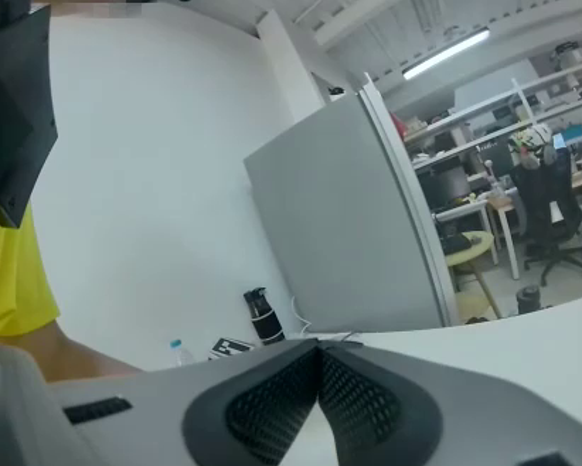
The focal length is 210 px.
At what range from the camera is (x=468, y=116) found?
2.182 meters

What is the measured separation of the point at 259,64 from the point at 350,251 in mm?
1498

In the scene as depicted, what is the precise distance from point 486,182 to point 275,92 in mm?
2841

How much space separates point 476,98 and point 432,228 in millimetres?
4254

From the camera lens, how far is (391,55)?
2224mm

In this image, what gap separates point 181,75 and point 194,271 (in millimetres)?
919

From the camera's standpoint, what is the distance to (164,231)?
66.7 cm

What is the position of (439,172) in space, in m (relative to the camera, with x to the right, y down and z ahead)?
(2.333, -0.985, 2.835)

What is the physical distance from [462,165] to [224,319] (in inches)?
138.88

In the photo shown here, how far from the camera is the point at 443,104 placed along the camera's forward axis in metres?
3.056

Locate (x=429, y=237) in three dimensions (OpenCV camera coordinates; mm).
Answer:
(382, 12, 516)

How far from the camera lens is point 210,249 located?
756 millimetres

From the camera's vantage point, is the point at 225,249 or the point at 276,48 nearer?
the point at 225,249

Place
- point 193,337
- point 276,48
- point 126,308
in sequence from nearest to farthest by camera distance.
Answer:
1. point 126,308
2. point 193,337
3. point 276,48

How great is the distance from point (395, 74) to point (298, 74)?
2444mm

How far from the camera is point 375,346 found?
54.2cm

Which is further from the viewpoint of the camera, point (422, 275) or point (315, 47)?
point (315, 47)

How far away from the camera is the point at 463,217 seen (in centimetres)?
239.1

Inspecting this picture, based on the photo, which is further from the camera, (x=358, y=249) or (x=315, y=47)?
(x=315, y=47)

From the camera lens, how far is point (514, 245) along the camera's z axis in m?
1.762

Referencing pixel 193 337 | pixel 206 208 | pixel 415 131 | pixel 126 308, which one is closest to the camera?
pixel 126 308

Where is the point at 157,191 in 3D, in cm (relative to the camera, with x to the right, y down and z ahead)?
(-45.9, -13.9, 68.3)

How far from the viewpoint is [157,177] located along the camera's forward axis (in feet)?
2.275
